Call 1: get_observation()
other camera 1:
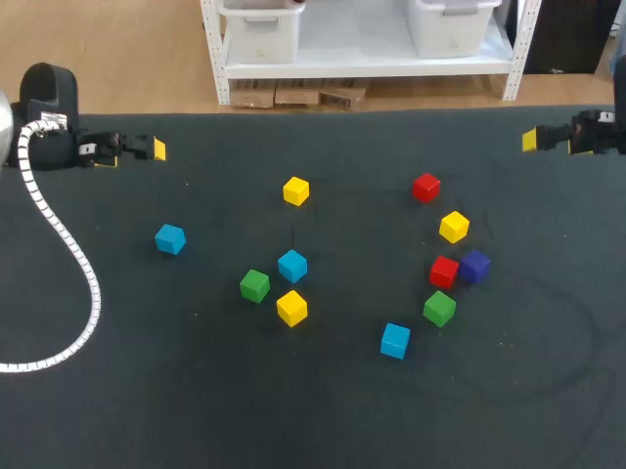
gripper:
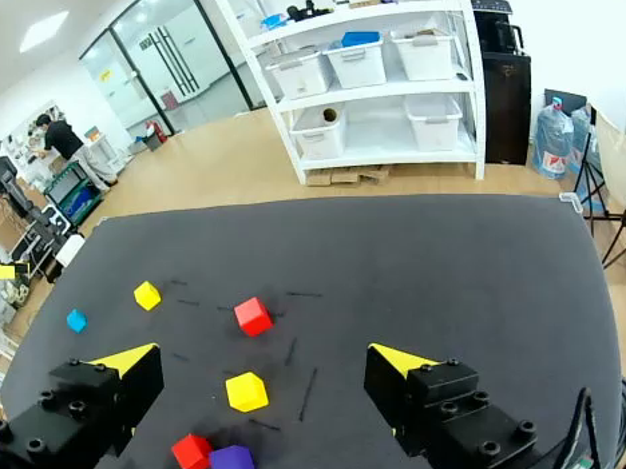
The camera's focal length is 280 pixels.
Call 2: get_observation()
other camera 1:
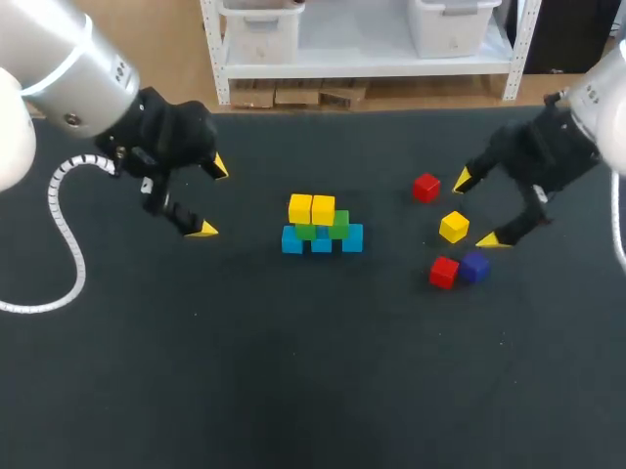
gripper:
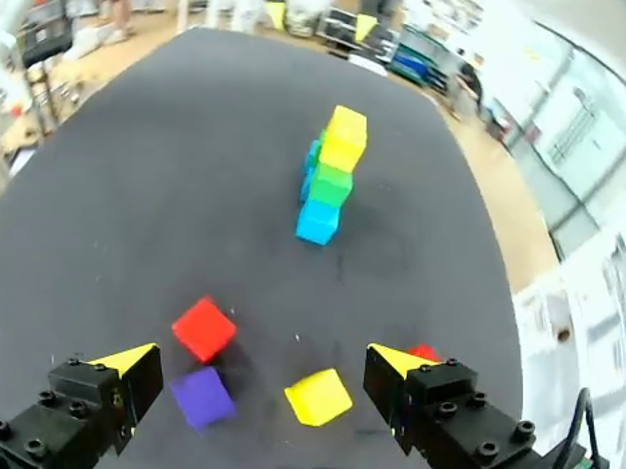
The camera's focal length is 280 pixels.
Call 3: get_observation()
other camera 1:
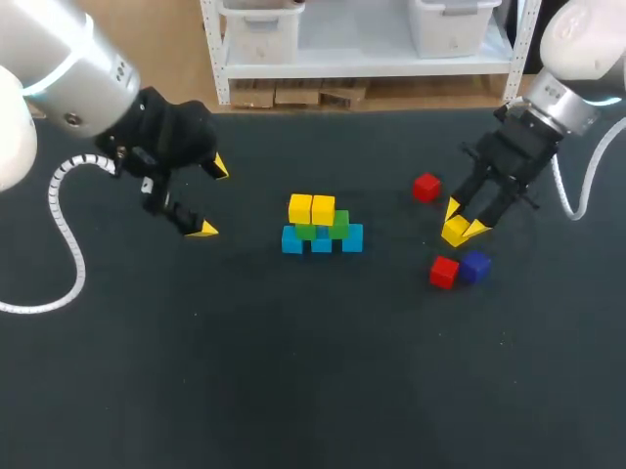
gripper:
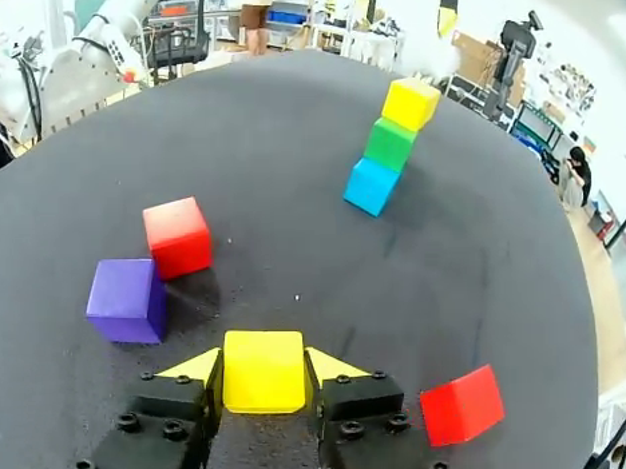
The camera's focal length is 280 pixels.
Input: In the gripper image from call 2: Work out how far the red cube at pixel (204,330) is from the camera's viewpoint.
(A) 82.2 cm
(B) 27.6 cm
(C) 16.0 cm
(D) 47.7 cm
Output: C
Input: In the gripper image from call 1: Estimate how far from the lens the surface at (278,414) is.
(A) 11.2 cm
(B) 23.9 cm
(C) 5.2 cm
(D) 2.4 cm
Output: B
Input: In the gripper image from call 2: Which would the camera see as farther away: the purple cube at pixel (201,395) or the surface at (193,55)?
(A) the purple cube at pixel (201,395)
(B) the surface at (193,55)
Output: B
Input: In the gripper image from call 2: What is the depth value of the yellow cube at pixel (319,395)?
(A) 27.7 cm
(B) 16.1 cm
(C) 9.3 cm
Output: B
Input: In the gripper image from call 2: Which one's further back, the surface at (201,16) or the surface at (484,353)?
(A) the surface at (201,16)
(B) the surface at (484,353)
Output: A
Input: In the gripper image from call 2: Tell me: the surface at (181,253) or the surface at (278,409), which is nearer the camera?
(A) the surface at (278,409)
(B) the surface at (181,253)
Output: A
